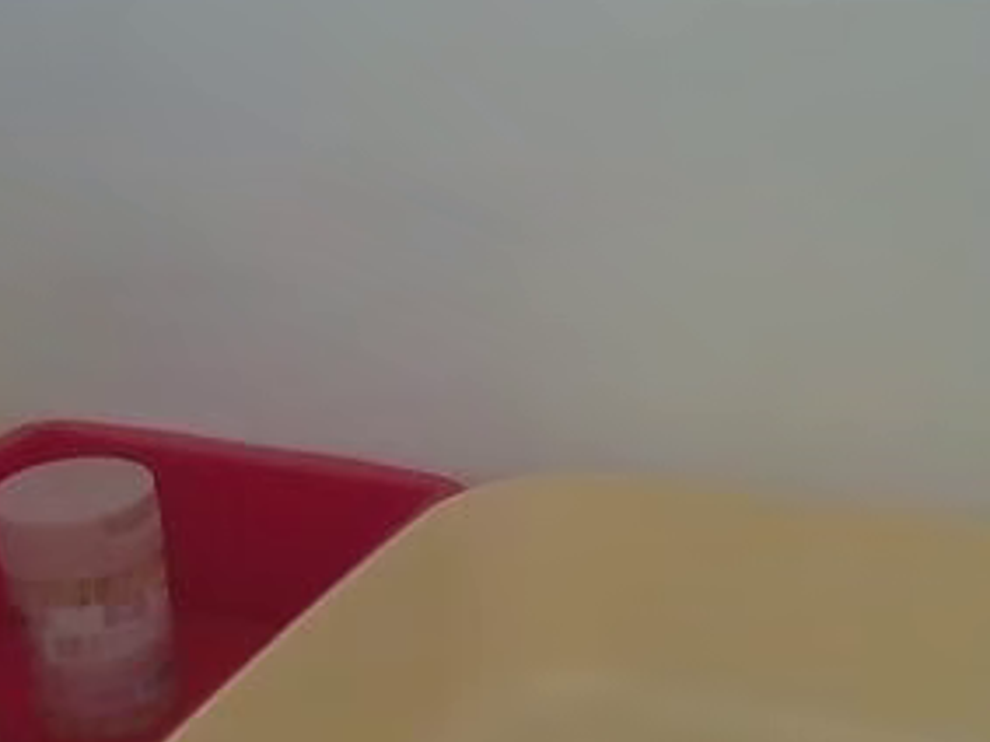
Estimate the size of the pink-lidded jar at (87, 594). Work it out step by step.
Real size ≈ 8.8 cm
Endpoints: (67, 459), (109, 736)
Size in pixels = √((109 - 67)² + (736 - 459)²) = 280 px
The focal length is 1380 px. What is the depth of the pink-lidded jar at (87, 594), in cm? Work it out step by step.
Depth = focal length · real size / size in pixels = 1380 · 8.8 / 280 = 43.4 cm
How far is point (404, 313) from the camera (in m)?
0.472
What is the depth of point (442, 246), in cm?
45.7
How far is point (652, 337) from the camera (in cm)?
44.6
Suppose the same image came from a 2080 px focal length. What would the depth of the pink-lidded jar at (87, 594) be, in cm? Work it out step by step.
Depth = focal length · real size / size in pixels = 2080 · 8.8 / 280 = 65.4 cm
